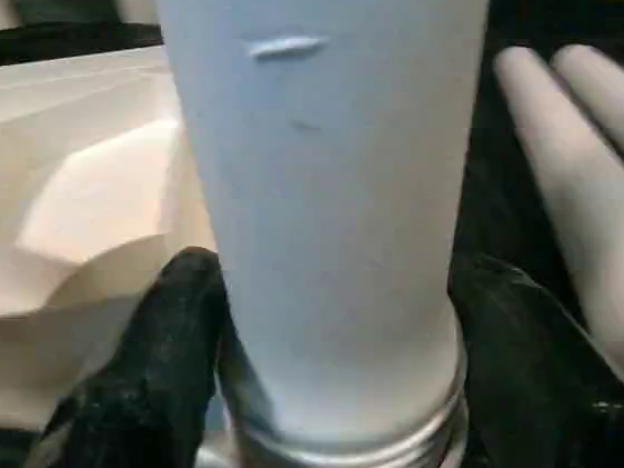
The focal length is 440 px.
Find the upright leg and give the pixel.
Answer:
(325,191)

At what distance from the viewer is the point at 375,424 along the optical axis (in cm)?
7.5

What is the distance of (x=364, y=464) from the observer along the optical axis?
75 millimetres

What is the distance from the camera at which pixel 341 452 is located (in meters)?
0.075

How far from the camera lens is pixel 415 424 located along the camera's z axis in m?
0.077
